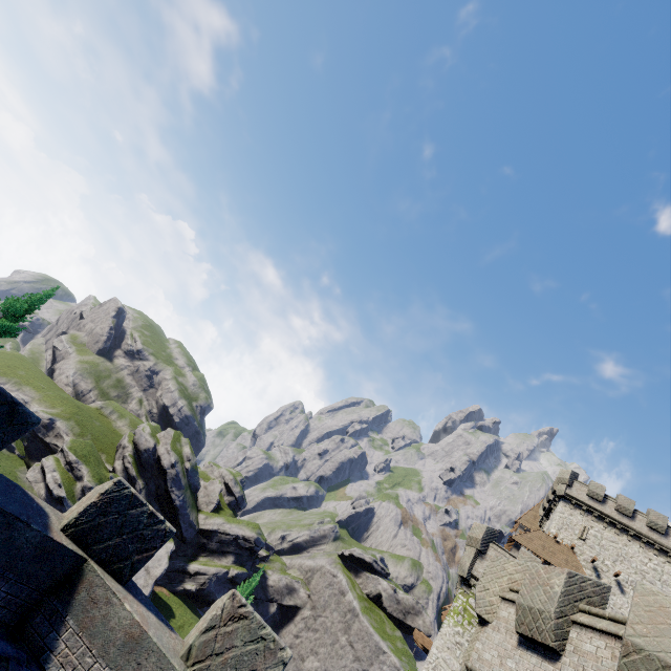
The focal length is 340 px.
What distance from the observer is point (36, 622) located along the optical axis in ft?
15.2

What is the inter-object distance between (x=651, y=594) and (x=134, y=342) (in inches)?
3544

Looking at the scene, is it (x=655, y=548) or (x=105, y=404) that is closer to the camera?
(x=655, y=548)

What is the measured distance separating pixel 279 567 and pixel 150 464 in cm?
3071

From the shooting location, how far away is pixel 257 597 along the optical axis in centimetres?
5600

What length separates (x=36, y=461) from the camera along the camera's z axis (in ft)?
154

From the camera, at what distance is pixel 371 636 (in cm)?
4981

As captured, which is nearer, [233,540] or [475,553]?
[475,553]

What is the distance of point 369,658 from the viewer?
1885 inches

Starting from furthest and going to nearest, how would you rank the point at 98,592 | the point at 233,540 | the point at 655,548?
1. the point at 233,540
2. the point at 655,548
3. the point at 98,592

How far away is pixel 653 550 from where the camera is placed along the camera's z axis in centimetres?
3228

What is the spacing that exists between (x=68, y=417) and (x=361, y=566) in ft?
186

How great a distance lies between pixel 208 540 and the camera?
2077 inches

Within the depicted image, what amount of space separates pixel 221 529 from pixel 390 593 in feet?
105

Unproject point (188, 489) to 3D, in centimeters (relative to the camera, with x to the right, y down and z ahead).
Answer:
(-2306, 2405, 5253)

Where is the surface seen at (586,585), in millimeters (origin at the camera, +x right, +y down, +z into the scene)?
(6531, 6504, 8727)

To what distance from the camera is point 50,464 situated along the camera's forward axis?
41844 millimetres

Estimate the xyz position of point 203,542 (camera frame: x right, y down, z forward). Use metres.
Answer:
(-20.64, 32.48, 52.62)

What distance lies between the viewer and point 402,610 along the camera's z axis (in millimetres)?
59281

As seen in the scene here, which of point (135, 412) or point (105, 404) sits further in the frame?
point (135, 412)

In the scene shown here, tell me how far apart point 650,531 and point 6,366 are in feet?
281

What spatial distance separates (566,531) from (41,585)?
4453cm

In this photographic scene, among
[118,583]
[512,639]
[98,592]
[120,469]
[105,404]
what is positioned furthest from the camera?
[105,404]
